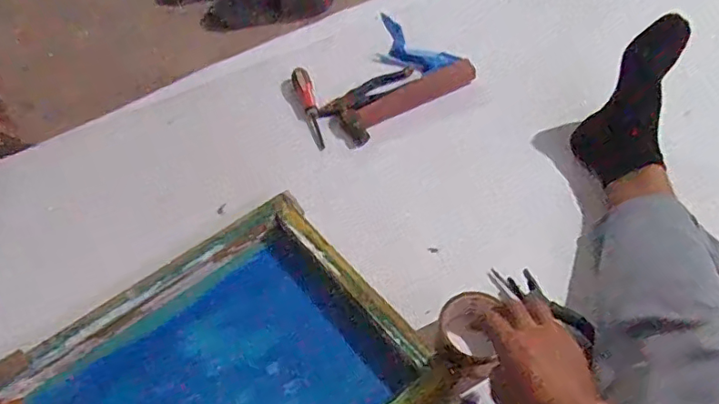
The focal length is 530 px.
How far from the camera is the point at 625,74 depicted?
78.1cm

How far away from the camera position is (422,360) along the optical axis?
61.4cm

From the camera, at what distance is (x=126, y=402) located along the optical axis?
0.619 metres

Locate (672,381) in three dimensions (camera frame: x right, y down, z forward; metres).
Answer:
(0.312, 0.179, 0.528)

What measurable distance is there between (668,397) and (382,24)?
73.9 centimetres

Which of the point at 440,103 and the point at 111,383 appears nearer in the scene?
the point at 111,383

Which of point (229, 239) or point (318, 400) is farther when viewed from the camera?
point (229, 239)

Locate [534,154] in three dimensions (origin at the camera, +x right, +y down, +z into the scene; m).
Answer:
(0.281, -0.077, 0.848)

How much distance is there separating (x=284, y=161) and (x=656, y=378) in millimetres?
602

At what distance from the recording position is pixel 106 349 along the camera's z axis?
2.108 feet

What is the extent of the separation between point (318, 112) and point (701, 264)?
1.883 feet

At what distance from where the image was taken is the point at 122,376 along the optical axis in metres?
0.631

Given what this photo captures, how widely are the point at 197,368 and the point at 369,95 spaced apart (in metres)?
0.522

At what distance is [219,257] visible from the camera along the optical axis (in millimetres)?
717

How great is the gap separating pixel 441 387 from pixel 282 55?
65.5cm

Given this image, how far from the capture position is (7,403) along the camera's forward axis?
59.0 cm

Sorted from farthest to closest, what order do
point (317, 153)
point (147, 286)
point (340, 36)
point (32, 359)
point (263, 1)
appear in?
point (263, 1), point (340, 36), point (317, 153), point (147, 286), point (32, 359)

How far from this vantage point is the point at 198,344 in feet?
2.197

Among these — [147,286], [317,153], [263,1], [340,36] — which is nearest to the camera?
[147,286]

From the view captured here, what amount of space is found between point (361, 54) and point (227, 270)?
47.9cm

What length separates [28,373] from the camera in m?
0.612

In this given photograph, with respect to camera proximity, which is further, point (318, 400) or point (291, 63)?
point (291, 63)

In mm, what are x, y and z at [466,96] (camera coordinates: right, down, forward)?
(187, -184, 925)
